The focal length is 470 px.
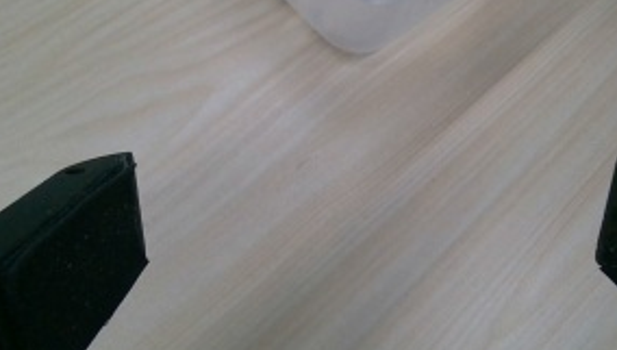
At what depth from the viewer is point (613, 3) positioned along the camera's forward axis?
286 millimetres

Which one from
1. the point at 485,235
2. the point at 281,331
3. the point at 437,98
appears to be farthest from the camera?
the point at 437,98

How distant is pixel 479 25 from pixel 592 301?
159 mm

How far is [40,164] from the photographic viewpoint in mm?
207

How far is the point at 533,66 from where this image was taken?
25.8 cm

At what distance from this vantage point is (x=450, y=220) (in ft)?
0.71

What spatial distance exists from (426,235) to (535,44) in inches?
5.51

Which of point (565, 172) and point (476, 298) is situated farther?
point (565, 172)

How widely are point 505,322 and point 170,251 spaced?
0.477ft

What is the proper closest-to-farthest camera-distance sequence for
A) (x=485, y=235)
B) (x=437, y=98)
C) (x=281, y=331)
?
(x=281, y=331)
(x=485, y=235)
(x=437, y=98)

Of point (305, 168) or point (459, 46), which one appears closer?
point (305, 168)

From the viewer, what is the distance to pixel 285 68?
24.0 centimetres

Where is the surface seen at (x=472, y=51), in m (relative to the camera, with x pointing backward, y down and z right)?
(-0.258, -0.069, 0.092)

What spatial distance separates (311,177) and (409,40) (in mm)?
100

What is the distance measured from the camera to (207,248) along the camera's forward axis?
0.656 feet

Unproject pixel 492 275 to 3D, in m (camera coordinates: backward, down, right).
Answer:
(-0.207, 0.045, 0.083)

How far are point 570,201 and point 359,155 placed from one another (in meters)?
0.11

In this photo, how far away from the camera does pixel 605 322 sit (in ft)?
0.67

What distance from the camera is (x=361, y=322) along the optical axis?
194 millimetres

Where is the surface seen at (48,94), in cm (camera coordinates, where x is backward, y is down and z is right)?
(-22.1, -3.7, -11.8)

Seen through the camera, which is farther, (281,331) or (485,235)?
(485,235)

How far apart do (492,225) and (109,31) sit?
208 mm

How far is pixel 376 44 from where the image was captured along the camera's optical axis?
23.4cm
